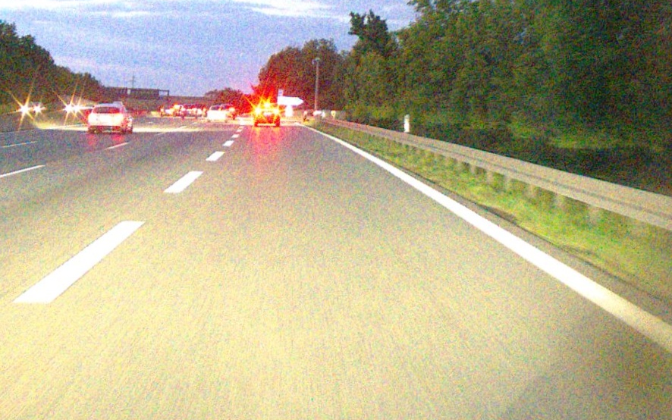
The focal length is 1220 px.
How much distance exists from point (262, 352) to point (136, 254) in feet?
16.8

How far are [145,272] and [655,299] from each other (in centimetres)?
455

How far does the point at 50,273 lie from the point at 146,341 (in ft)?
11.2

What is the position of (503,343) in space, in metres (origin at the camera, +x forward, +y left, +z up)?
(8.12, -1.09, -0.83)

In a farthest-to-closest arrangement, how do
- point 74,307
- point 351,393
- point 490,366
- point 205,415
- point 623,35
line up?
point 623,35
point 74,307
point 490,366
point 351,393
point 205,415

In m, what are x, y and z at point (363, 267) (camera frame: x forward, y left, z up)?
(11.86, -0.27, -0.53)

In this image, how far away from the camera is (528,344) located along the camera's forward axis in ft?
26.6

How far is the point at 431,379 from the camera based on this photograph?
23.3ft

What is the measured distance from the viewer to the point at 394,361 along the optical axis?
297 inches

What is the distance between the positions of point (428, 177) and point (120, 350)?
19.3m

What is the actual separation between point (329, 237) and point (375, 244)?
87cm

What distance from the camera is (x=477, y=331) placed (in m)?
8.51

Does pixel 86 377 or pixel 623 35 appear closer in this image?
pixel 86 377

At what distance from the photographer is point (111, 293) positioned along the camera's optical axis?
10.2 m

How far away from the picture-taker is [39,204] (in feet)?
60.8

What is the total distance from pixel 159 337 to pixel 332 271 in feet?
11.6

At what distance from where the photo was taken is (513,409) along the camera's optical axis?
6.40 meters

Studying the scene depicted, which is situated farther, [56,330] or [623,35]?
[623,35]

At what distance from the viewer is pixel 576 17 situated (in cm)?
2483

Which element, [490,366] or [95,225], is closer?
[490,366]

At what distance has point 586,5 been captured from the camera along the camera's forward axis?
2488 cm

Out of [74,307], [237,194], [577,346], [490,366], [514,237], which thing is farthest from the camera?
[237,194]

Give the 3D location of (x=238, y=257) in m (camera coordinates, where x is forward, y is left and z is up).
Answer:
(12.50, 0.99, -0.45)
